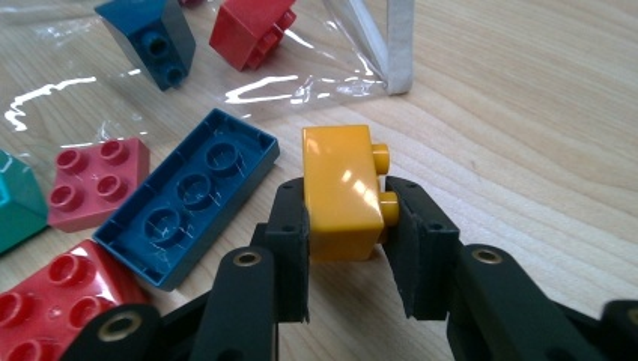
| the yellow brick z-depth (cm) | 8.2 |
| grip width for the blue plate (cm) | 3.3 |
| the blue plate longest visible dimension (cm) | 6.3 |
